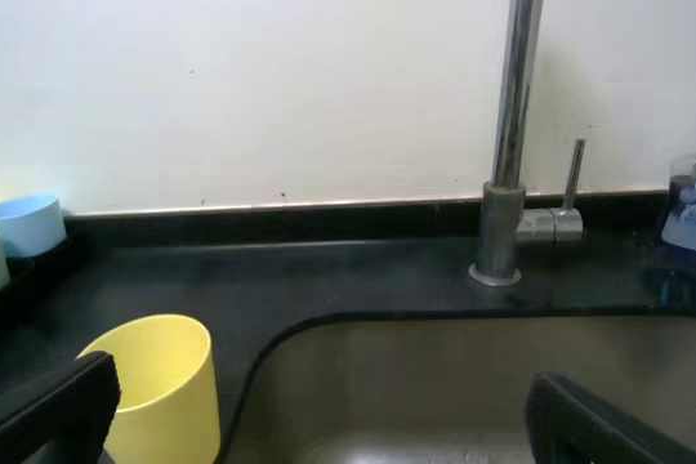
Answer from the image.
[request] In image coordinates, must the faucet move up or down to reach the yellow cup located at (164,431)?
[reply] Down
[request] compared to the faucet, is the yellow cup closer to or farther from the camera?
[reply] Closer
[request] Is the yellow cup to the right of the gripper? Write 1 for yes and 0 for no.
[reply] 0
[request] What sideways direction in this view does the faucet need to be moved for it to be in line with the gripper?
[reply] Left
